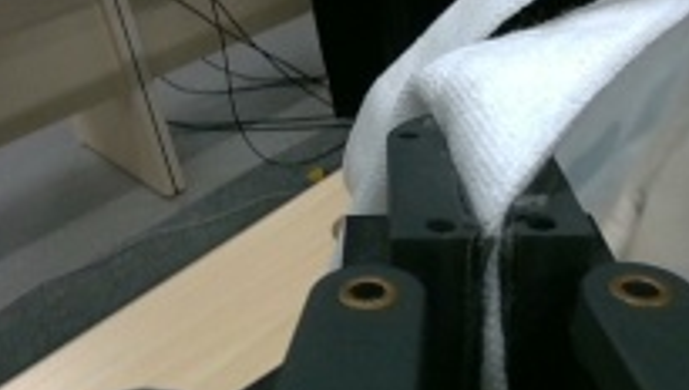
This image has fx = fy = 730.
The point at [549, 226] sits 8.1cm from the camera.
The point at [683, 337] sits 6.4cm from the camera.
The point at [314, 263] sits 62.1cm from the camera.
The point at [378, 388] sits 6.1cm from the camera.
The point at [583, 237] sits 7.8cm from the camera.
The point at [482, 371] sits 8.6cm from the camera.
